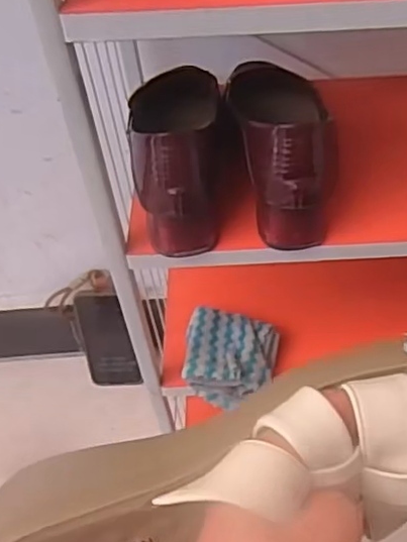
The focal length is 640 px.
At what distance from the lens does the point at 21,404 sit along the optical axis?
96.0cm

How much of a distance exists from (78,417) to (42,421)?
0.053 metres

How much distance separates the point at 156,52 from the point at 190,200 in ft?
0.770

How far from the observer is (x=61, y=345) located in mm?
1058

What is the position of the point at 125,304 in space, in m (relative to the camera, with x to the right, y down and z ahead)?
(-0.065, 0.028, 0.536)

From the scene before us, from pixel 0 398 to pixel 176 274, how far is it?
40.6 cm

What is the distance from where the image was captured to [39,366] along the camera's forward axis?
3.353 ft

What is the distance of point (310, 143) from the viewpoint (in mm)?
441

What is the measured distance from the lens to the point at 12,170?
75.1 centimetres

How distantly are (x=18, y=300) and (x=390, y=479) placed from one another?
2.498 feet

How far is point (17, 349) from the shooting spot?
1.040 metres

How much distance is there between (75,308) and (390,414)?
0.703 metres

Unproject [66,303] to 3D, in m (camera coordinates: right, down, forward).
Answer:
(-0.193, 0.046, 0.911)

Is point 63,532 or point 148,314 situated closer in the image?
point 63,532

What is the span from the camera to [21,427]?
928 millimetres

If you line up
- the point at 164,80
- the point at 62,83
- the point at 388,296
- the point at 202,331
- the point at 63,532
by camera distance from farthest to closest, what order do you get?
the point at 388,296
the point at 202,331
the point at 164,80
the point at 62,83
the point at 63,532

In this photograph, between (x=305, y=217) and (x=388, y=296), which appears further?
(x=388, y=296)

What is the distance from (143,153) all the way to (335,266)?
0.382 metres

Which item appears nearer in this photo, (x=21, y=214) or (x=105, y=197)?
(x=105, y=197)

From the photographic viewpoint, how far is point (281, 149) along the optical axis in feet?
1.457

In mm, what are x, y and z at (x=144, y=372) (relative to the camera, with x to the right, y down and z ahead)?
(-57, 100, 623)

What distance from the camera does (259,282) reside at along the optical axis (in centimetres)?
76.1

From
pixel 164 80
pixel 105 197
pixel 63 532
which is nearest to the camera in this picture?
pixel 63 532
